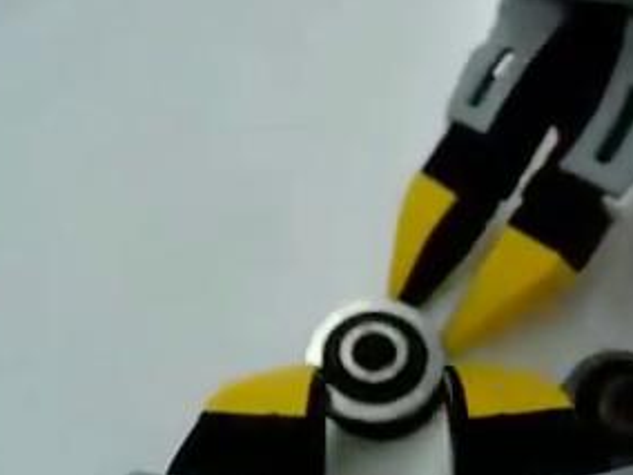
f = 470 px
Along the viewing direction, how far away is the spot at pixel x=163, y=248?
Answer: 0.194 meters
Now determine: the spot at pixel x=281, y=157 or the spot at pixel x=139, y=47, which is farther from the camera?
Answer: the spot at pixel x=139, y=47
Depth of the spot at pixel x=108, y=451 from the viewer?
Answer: 0.140 meters
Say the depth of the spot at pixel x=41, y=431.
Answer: 0.144 meters
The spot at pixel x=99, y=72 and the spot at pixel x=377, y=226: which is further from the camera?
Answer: the spot at pixel x=99, y=72
